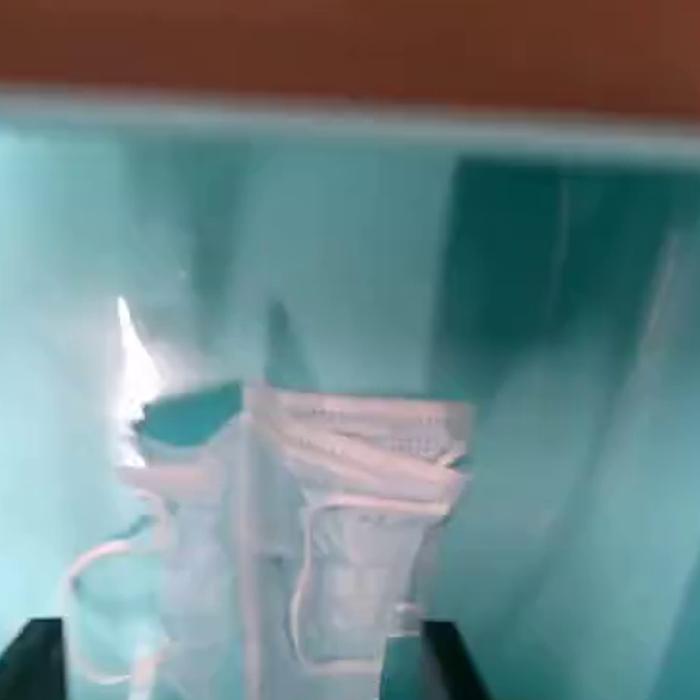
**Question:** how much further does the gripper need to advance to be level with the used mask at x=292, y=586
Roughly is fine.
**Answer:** 92 millimeters

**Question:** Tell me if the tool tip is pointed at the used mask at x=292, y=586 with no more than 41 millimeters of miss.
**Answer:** yes

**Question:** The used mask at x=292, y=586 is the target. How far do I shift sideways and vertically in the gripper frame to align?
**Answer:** right 9 millimeters, then down 23 millimeters

